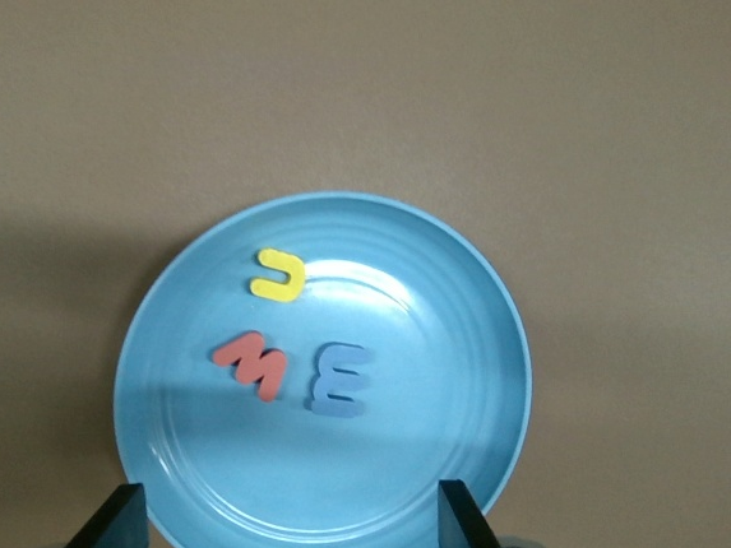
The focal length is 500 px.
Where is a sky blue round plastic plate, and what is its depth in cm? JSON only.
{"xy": [450, 331], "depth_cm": 25.2}
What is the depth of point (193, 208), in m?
0.231
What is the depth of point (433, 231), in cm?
22.8
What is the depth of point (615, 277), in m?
0.271
